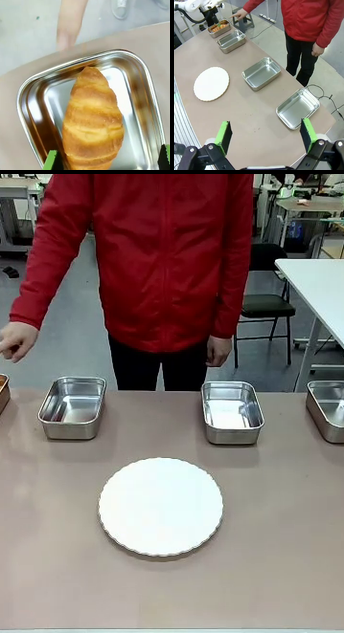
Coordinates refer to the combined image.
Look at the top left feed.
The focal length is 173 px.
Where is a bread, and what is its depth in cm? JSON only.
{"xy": [92, 132], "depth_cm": 16.4}
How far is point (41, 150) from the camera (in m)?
0.17
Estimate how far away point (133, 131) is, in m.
0.21
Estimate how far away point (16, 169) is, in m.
0.23
